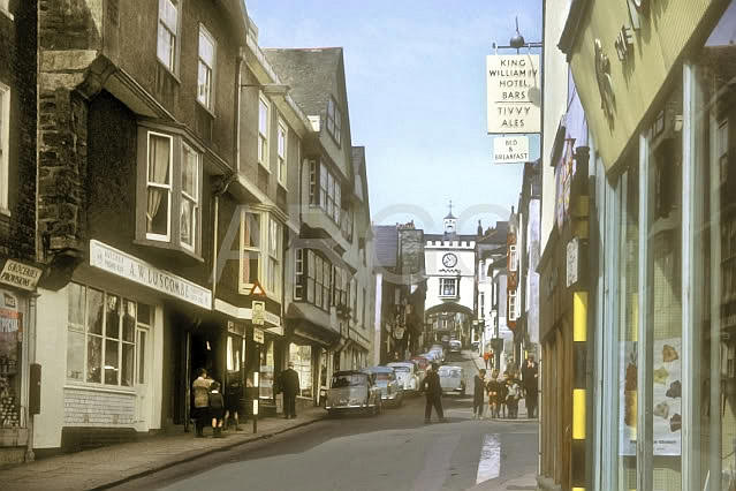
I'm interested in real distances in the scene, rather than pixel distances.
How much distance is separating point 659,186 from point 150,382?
20.3 meters

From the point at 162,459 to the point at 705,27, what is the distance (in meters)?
16.0

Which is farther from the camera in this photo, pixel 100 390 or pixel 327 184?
pixel 327 184

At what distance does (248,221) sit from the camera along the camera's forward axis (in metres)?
34.7

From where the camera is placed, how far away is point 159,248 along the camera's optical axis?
25281 millimetres

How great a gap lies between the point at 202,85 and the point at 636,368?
21.8 metres

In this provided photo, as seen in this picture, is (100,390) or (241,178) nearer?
(100,390)

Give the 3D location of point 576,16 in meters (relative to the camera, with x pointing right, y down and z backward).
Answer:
(1.66, -1.82, -10.06)

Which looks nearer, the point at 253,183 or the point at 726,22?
the point at 726,22

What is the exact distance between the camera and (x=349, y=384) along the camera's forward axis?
38.8 m

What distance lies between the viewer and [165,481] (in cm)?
1755

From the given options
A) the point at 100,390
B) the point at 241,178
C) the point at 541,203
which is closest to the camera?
the point at 541,203

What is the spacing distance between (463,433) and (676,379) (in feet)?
67.3

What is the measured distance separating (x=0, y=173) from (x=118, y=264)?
445cm

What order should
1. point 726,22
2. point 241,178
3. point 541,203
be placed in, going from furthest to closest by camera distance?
1. point 241,178
2. point 541,203
3. point 726,22

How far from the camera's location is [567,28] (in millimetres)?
10508

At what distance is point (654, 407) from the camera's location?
26.3 ft

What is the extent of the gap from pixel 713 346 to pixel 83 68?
16.7 meters

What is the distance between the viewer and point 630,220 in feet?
29.4

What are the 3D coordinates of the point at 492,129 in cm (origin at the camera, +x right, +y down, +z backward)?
(209, -195, -2128)

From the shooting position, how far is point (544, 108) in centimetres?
1816

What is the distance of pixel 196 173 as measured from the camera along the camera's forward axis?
27516 millimetres

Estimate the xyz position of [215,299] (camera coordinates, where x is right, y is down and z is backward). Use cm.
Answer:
(-372, 131, -3100)
